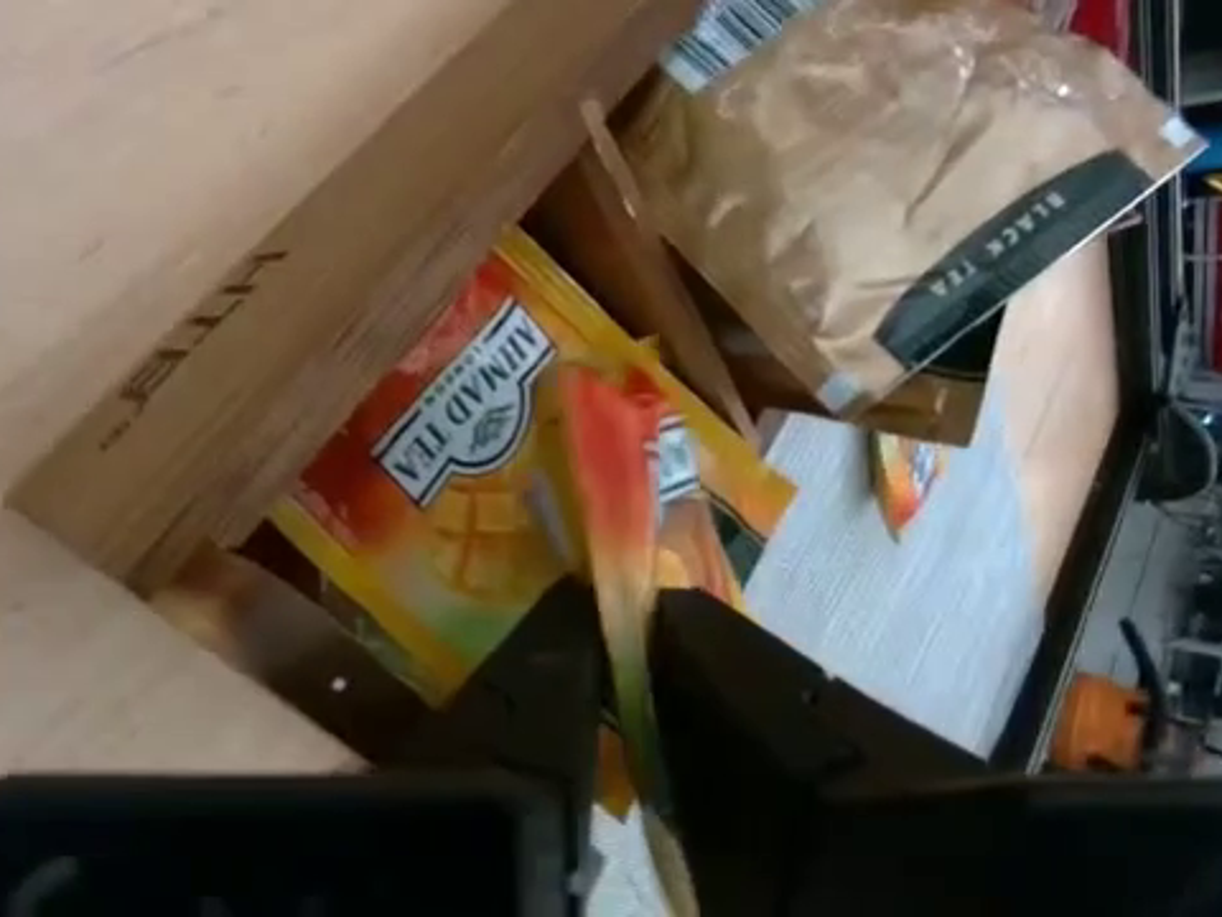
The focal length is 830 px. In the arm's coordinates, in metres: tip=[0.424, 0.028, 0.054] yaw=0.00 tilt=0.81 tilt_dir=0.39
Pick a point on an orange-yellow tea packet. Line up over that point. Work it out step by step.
Orange-yellow tea packet: at (602, 520)
Going straight down, the gripper lands at: (384, 546)
Error right in the picture ≈ -0.013 m (as if seen from straight overhead; perspective puts the point's pixel right of the landing spot)
Error up in the picture ≈ 0.013 m
Picture right, in the arm's axes = (cos(yaw), sin(yaw)) = (cos(0.00), sin(0.00)) = (1.000, 0.000)
Picture up, in the arm's axes = (-sin(yaw), cos(yaw)) = (0.000, 1.000)
Move = error right × picture right + error up × picture up = -0.013 × (1.000, 0.000) + 0.013 × (0.000, 1.000) = (-0.013, 0.013) m
Target = tip + move = (0.424, 0.028) + (-0.013, 0.013) = (0.411, 0.041) m
Length of the move = √((-0.013)² + 0.013²) = 0.018 m
Lined up already (within 0.02 m)? 0.018 < 0.02, so yes
